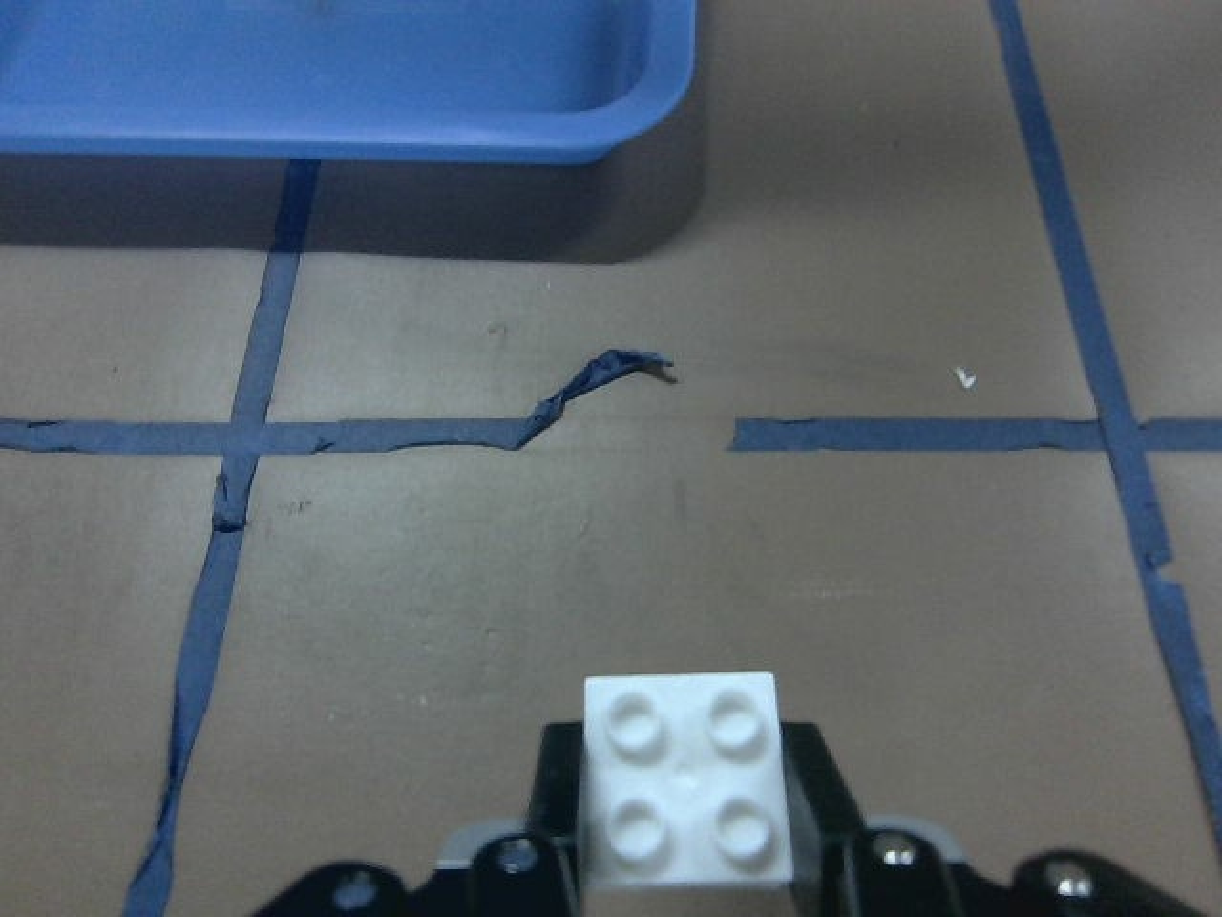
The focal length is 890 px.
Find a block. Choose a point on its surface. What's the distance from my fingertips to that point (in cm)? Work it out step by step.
Where the fingertips would meet: at (680, 778), depth ≈ 16.0 cm
Block: at (680, 778), depth ≈ 14.2 cm
Forward = object depth - fingertip depth = 14.2 - 16.0 = -1.8 cm
Right of the fingertips ≈ -0.1 cm
Down from the fingertips ≈ -0.7 cm
Distance = sqrt(forward^2 + right^2 + down^2) = sqrt((-1.8)^2 + (-0.1)^2 + (-0.7)^2) = 1.9 cm
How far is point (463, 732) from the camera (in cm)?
22.9
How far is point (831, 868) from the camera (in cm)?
11.8
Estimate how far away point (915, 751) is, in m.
0.226
